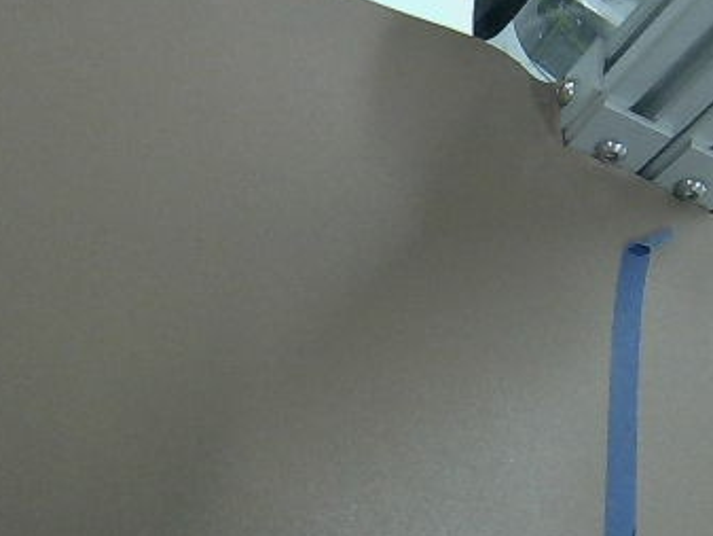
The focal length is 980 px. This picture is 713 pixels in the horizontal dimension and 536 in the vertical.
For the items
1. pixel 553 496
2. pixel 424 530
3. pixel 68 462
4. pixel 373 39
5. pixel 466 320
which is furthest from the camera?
pixel 373 39

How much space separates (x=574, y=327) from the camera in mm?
308

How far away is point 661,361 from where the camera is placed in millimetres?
315

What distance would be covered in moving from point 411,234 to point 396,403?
0.06 meters

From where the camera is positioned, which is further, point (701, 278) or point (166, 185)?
point (701, 278)

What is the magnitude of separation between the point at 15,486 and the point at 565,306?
0.18 meters

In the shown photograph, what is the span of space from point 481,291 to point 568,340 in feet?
0.10

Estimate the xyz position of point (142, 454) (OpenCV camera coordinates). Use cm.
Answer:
(-5.0, 4.4, 22.7)

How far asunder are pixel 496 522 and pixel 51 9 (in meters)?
0.19

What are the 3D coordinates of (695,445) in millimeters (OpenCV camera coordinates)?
(102, 54, 302)

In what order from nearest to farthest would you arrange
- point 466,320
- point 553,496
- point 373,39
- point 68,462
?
1. point 68,462
2. point 553,496
3. point 466,320
4. point 373,39

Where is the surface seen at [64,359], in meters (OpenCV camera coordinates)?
(-0.070, 0.022, 0.231)

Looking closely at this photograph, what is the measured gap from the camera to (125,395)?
234mm

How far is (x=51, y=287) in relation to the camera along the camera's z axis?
0.788 ft

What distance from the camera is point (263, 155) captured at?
0.29 metres

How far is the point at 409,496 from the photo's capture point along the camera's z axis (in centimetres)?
25.0

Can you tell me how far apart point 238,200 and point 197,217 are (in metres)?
0.01

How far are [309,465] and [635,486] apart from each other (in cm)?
10.0

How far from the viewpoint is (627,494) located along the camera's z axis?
0.919ft

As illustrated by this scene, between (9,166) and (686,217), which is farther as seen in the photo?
(686,217)

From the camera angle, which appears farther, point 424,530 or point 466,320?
point 466,320

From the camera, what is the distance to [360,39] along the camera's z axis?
0.34 m

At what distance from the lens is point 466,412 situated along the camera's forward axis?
0.895 feet
